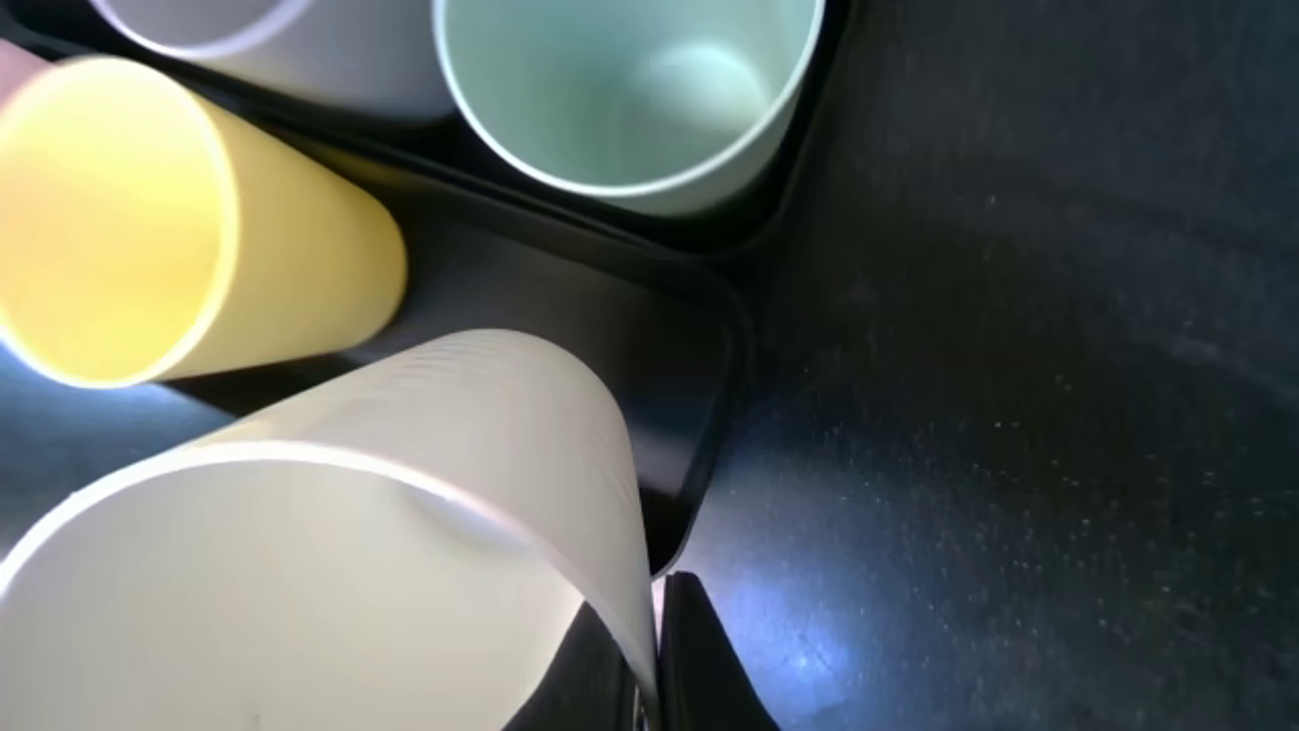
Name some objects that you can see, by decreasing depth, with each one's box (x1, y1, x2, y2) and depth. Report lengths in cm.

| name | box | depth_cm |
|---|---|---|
| black plastic tray | [0, 0, 859, 254] | 21.5 |
| black plastic tray | [170, 120, 751, 575] | 21.1 |
| yellow cup | [0, 57, 406, 388] | 17.7 |

